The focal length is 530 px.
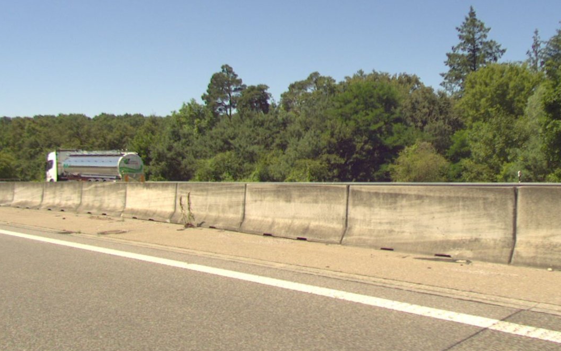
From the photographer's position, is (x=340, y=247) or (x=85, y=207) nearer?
(x=340, y=247)

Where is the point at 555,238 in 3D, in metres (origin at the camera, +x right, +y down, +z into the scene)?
(3.95, 0.88, 7.19)

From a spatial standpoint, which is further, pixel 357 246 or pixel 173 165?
pixel 173 165

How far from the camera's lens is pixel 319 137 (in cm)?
5211

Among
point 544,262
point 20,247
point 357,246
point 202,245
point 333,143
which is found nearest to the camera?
point 544,262

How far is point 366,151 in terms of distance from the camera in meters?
47.7

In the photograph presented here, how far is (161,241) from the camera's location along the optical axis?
12.4 meters

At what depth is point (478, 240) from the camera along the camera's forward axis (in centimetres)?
811

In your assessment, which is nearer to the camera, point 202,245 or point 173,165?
point 202,245

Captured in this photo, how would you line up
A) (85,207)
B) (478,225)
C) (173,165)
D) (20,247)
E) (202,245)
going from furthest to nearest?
1. (173,165)
2. (85,207)
3. (20,247)
4. (202,245)
5. (478,225)

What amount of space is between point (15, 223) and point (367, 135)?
35749mm

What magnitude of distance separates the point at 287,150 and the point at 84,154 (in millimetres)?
19876

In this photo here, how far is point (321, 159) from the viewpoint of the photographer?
46334mm

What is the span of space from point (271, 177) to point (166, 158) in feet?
55.7

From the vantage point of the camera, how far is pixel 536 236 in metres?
7.37

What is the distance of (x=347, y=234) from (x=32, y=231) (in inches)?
400

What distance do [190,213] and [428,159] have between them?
26151mm

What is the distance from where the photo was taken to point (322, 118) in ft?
193

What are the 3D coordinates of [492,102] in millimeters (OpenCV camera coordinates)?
(23820, -7887, 56900)

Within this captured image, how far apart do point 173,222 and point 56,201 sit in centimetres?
939

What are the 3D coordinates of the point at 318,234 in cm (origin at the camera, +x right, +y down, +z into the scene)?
(80, 119, 1088)

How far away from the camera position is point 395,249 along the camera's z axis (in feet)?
30.1

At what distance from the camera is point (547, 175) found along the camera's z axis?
30.8 meters
